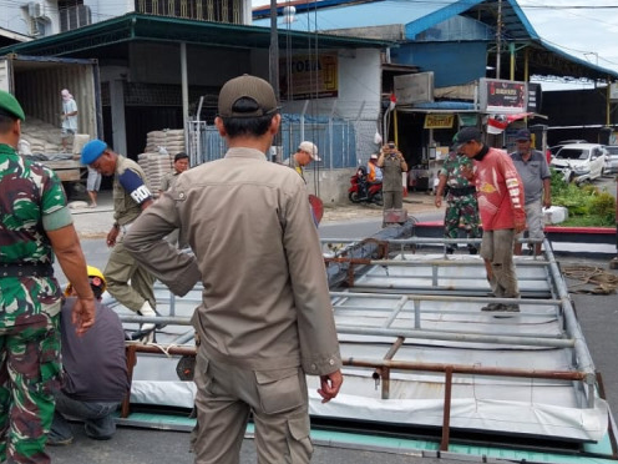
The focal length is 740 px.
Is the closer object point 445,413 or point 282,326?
point 282,326

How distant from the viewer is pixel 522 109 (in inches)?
1005

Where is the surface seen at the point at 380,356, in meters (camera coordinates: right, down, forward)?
(0.47, 0.81, 4.96)

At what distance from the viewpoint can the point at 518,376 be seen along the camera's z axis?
377 centimetres

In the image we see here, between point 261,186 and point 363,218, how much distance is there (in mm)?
15251

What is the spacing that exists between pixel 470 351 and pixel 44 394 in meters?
3.07

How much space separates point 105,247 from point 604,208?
7914 mm

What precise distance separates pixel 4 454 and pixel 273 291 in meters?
1.60

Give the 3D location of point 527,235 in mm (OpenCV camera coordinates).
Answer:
(2504, 33, 8703)

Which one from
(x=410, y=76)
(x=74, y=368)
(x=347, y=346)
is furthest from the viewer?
(x=410, y=76)

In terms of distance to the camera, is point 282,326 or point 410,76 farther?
point 410,76

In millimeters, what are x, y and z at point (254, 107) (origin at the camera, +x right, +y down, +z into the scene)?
(-179, -408, 2434)

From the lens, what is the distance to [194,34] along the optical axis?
18.4 metres

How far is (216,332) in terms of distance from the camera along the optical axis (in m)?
2.44

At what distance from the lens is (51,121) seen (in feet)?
64.7

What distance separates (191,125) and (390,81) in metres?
9.96

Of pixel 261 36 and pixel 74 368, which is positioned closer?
pixel 74 368

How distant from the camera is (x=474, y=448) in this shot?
3798 mm

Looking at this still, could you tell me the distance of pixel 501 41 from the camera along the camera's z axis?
28.5m

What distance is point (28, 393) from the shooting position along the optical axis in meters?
2.98

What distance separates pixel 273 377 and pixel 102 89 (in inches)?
805

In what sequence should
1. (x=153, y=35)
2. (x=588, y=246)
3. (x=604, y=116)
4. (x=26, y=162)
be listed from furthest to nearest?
1. (x=604, y=116)
2. (x=153, y=35)
3. (x=588, y=246)
4. (x=26, y=162)

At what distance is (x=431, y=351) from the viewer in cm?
518
